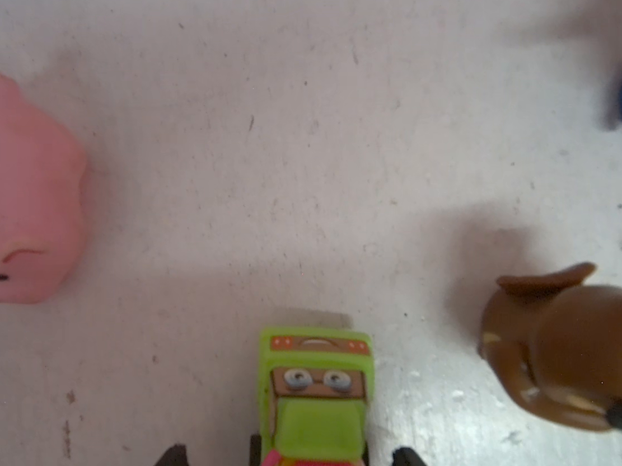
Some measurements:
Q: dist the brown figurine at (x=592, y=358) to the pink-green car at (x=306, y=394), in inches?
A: 2.2 in
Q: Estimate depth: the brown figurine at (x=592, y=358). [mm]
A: 73 mm
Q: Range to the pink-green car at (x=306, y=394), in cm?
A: 8.1 cm
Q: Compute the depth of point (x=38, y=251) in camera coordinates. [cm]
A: 8.2 cm
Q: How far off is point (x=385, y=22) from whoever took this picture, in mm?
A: 109 mm
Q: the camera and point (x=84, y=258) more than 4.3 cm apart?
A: yes
